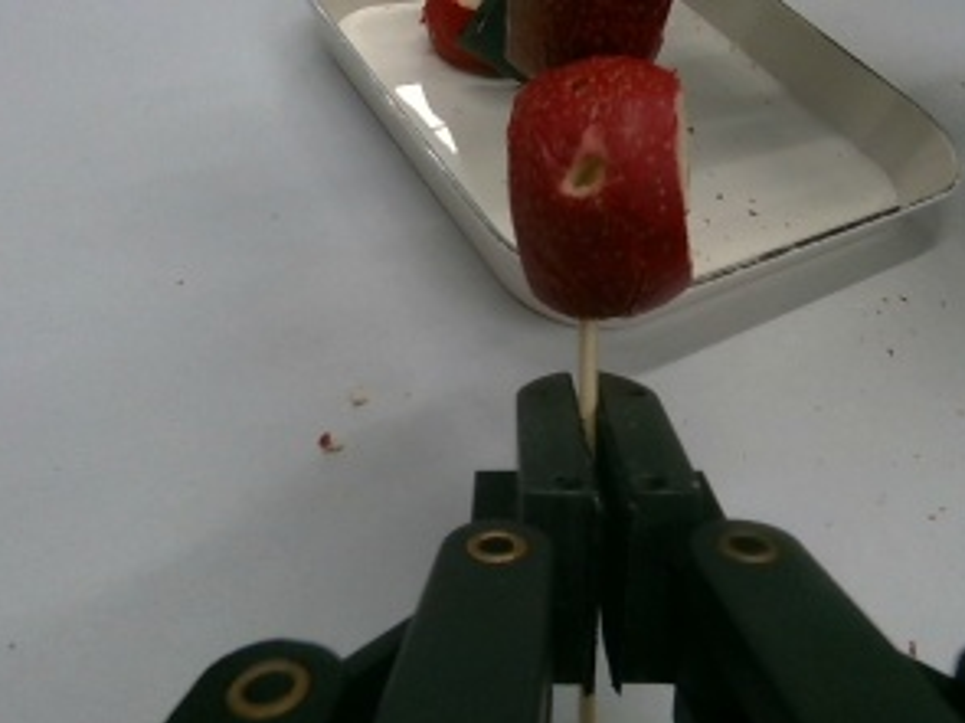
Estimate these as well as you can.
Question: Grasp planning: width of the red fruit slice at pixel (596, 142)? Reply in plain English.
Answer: Around 2 centimetres, I'd say.

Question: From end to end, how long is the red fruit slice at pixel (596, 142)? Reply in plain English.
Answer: It's about 3 centimetres long.

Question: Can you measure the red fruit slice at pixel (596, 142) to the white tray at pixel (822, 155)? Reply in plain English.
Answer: Estimated: 17 centimetres.

